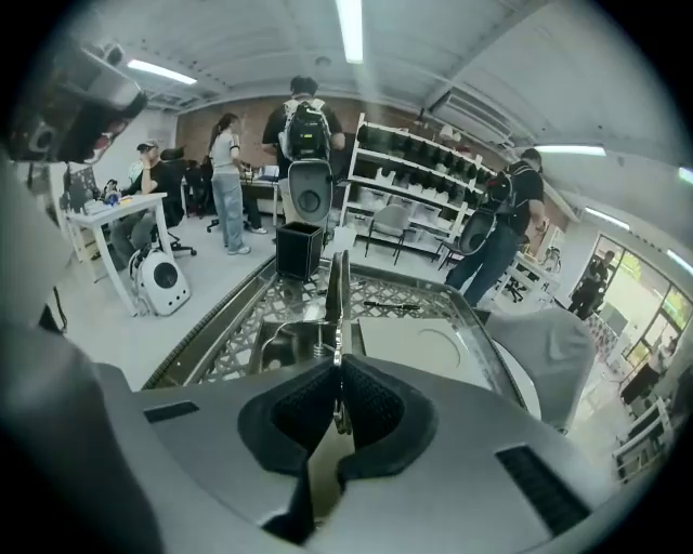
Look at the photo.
### what is distance of the surface at (397,173) to the camera
Report lengths in centimetres. Roughly is fine. Answer in JSON.
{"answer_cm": 219}

### Which is at less depth: the surface at (205,339) or the surface at (262,277)? Answer in JSON.
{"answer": "surface at (205,339)"}

### Looking at this photo, is the surface at (361,313) or the surface at (373,351) farther from where the picture was taken? Answer in JSON.
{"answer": "surface at (361,313)"}

### Does the surface at (474,287) fall at a range of less than 320 centimetres from the camera? Answer in JSON.
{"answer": true}

### What's the distance to the surface at (399,314) from the camera position (centimetres)? Roughly is fine. Answer in JSON.
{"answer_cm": 35}

### Distance from the surface at (373,351) to the surface at (397,173) (centimetres)? Roughly is fine. Answer in JSON.
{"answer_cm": 268}

